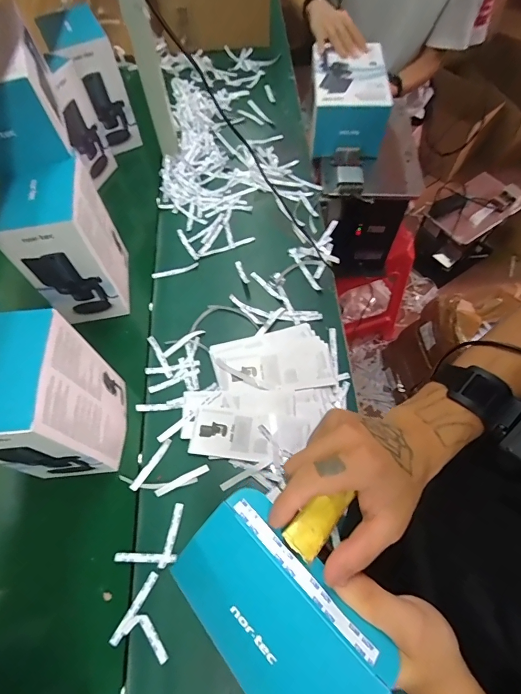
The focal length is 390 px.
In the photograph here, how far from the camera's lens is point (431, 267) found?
1657 millimetres

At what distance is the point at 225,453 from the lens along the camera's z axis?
1.938 ft

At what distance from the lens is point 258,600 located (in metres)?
0.26

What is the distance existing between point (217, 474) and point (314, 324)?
30.6cm

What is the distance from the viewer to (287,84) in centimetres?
102.2

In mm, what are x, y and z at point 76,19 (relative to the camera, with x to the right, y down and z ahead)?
(-359, -642, 756)

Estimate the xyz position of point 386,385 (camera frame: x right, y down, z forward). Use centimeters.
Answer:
(47.0, 14.4, 143.7)

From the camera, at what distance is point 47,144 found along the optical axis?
1.829 feet

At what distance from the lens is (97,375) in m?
0.55

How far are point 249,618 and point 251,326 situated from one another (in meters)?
0.49

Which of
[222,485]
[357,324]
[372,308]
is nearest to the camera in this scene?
[222,485]

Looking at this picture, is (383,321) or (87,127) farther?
(383,321)

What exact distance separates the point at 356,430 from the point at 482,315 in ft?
3.36

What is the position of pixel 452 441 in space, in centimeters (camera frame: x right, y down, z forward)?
(14.6, 7.2, 29.3)

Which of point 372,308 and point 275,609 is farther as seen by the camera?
point 372,308

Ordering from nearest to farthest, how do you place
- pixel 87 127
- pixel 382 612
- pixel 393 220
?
pixel 382 612 < pixel 87 127 < pixel 393 220

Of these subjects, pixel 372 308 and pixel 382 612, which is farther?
pixel 372 308

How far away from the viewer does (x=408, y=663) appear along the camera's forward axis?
0.771ft

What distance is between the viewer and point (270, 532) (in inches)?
10.32

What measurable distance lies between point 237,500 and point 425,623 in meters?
0.14

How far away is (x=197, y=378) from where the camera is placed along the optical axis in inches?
25.90

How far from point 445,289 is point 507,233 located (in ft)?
1.14

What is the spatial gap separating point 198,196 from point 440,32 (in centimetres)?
80.0
